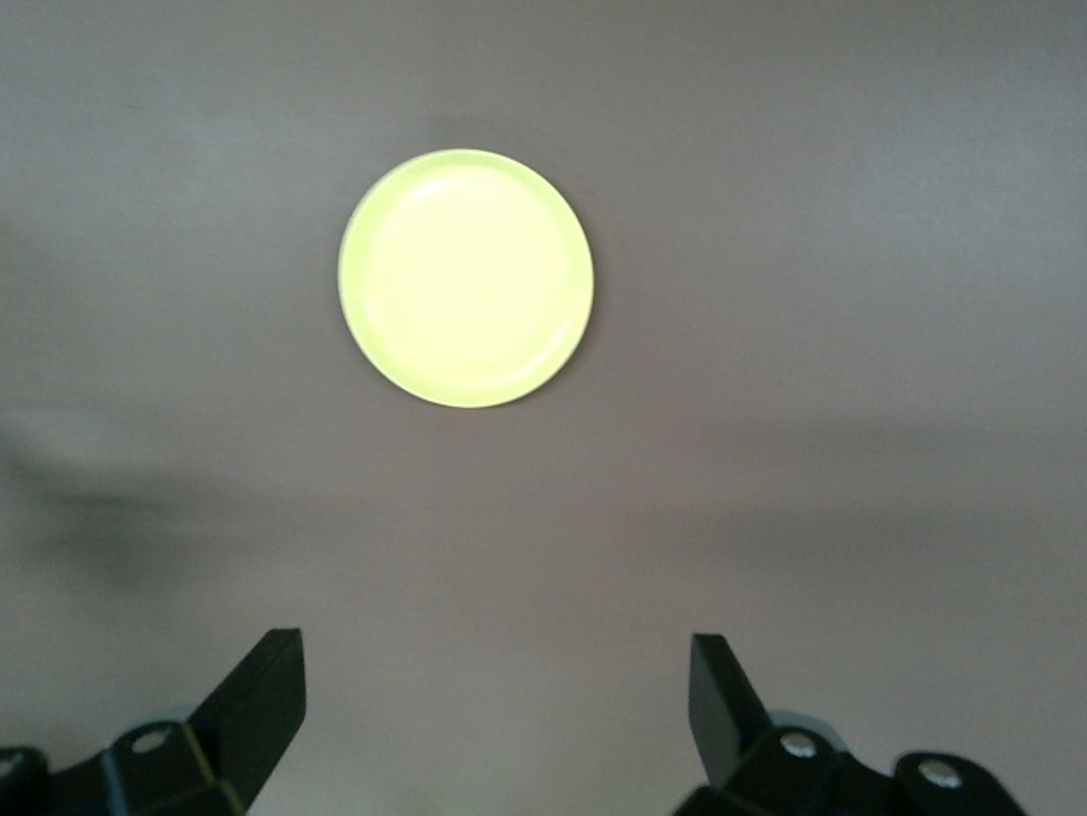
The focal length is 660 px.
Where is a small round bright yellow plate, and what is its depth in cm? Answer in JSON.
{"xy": [466, 264], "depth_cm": 48.9}
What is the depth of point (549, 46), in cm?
46.3
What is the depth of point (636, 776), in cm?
58.0
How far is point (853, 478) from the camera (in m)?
0.519
